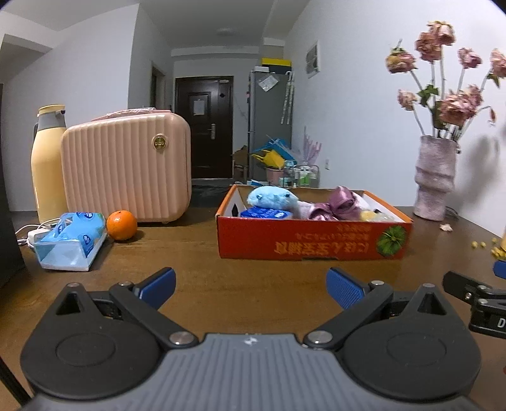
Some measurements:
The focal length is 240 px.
Operator: Is the blue plush toy's pixel column index in the image lower than the orange at pixel <122, 223>'s?
Robot: no
Operator: Suppose a pointer is wrongly resting on the blue plush toy instead of the orange at pixel <122, 223>. To fix it, should it slide right or left in the picture?
Robot: left
